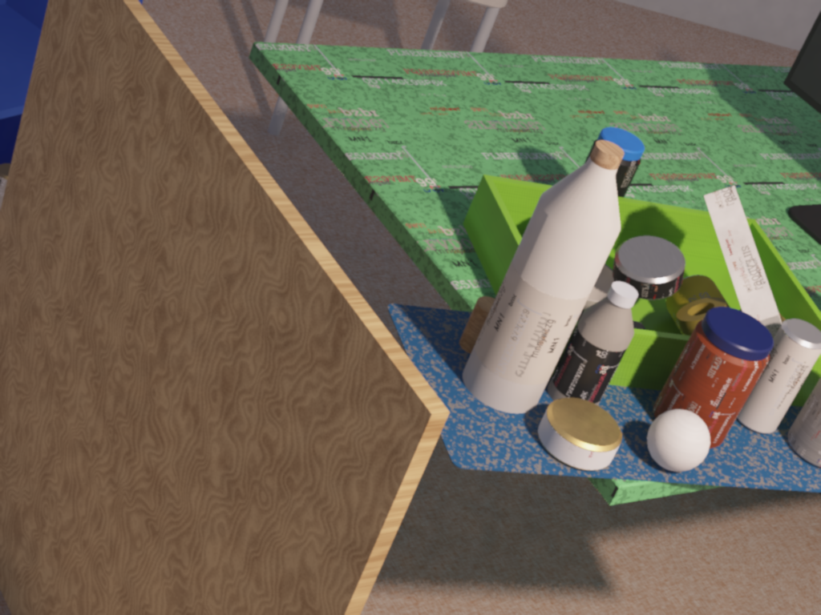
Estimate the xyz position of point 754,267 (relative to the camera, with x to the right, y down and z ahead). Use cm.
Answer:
(39.8, -4.6, 188.1)

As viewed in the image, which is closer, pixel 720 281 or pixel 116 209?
pixel 116 209

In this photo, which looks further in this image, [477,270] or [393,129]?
[393,129]

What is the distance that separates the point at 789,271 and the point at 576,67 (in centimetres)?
64.7

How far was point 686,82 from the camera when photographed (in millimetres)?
2680

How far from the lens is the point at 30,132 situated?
2.150 metres

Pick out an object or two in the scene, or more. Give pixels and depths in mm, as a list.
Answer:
- ball [678, 440]: 1712 mm
- can [649, 267]: 1942 mm

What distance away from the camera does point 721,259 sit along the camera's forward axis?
2173 millimetres

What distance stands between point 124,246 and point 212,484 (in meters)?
0.331

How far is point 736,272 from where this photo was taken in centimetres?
188.6

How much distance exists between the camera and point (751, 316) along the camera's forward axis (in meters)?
1.790

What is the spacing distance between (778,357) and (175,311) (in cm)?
67.9

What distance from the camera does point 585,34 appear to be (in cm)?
481.2

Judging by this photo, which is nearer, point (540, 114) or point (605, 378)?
point (605, 378)

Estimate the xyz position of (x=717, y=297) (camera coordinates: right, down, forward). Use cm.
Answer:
(37.0, -1.2, 195.9)

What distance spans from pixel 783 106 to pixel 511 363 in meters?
1.217

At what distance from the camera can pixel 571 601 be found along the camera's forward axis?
271.9 cm

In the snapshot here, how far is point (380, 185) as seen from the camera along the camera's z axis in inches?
80.97
